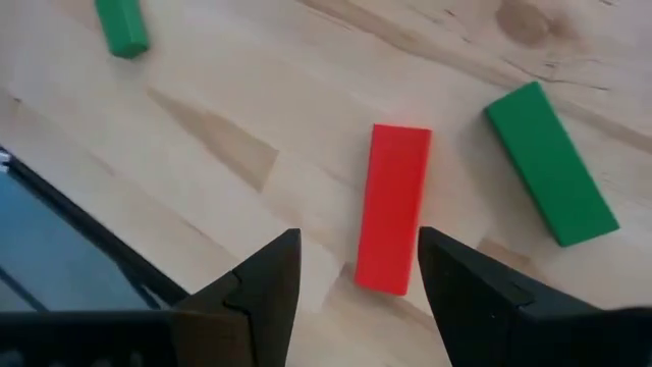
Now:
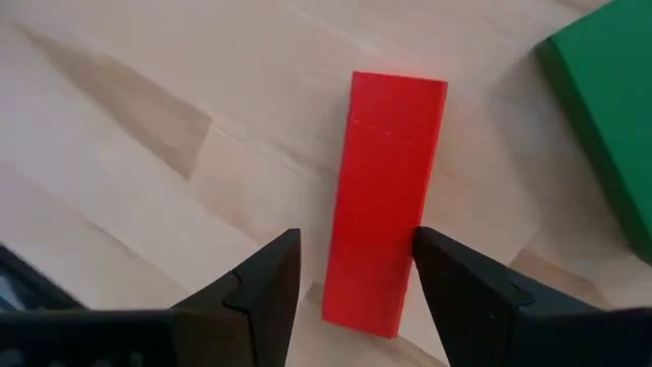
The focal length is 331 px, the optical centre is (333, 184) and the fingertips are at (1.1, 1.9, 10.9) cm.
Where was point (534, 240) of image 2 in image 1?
[490, 231]
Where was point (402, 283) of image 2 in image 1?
[409, 258]
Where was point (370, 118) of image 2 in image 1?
[382, 153]
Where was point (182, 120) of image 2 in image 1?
[259, 153]
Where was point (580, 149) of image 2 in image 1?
[514, 173]
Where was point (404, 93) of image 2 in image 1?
[403, 137]
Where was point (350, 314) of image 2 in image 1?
[373, 279]
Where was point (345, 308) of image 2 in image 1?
[369, 275]
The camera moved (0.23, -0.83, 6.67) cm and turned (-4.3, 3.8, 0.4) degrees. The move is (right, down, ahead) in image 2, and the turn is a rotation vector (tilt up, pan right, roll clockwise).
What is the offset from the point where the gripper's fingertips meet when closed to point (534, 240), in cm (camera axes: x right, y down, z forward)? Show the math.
Match in image 1: (490, 231)
Lens distortion: small
Corrected for the turn = (490, 231) rotated by (4.3, -3.8, -0.4) degrees = (463, 204)
Parallax in x = 463 - 534 = -71 px
Pixels from centre = 463 - 333 = 130 px
Depth = (focal length × move right - pixels from centre × move ahead) / parallax = (331 × 0.23 - 130 × 6.67) / (-71) = (76.13 - 867.1) / (-71) = -790.97 / (-71) = 11.1 cm
Right of the camera = (x - centre x) × depth / focal length = (534 - 333) × 11.1 / 331 = 6.7 cm
Down from the camera = (y - centre y) × depth / focal length = (240 - 184) × 11.1 / 331 = 1.9 cm
Offset = (right, down, depth) - fingertips = (6.7, 1.9, 11.1) - (1.1, 1.9, 10.9) = (5.6, 0.0, 0.2) cm
Between the fingers? no
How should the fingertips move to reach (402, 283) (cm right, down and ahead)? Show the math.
Match in image 1: (409, 258)
Lens distortion: small
Corrected for the turn = (409, 258) rotated by (4.3, -3.8, -0.4) degrees = (386, 231)
Parallax in y = 231 - 283 = -52 px
Pixels from centre = 231 - 184 = 47 px
Depth = (focal length × move down - pixels from centre × move ahead) / parallax = (331 × (-0.83) - 47 × 6.67) / (-52) = (-274.73 - 313.49) / (-52) = -588.22 / (-52) = 11.3 cm
Right of the camera = (x - centre x) × depth / focal length = (402 - 333) × 11.3 / 331 = 2.4 cm
Down from the camera = (y - centre y) × depth / focal length = (283 - 184) × 11.3 / 331 = 3.4 cm
Offset = (right, down, depth) - fingertips = (2.4, 3.4, 11.3) - (1.1, 1.9, 10.9) = (1.3, 1.5, 0.4) cm
Between the fingers? maybe
